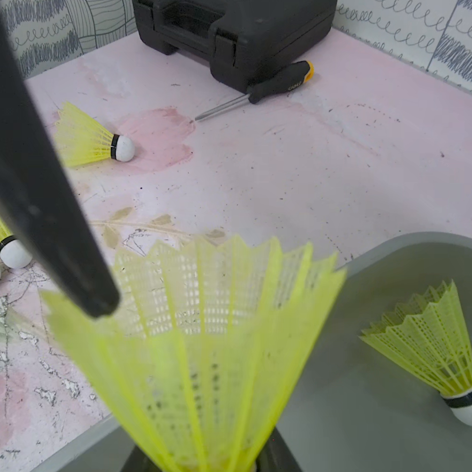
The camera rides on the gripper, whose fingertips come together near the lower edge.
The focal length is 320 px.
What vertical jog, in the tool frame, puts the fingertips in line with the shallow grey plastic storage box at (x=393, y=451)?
10.0 cm down.

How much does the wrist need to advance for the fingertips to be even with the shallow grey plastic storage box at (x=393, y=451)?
Approximately 6.7 cm.

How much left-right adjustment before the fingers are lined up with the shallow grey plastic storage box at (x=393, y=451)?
11.8 cm right.

